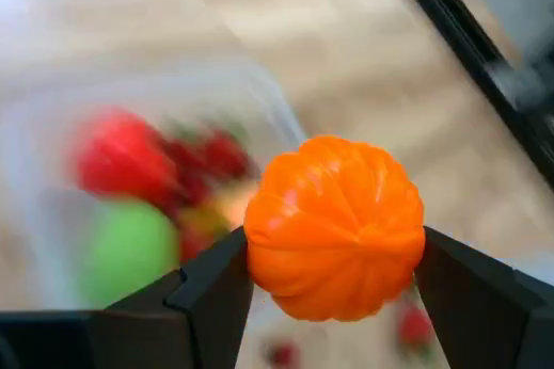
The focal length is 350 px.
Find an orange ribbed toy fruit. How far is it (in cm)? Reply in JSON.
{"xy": [335, 231], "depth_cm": 8.2}
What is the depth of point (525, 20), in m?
0.577
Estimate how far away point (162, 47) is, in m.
0.303
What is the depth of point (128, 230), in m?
0.198
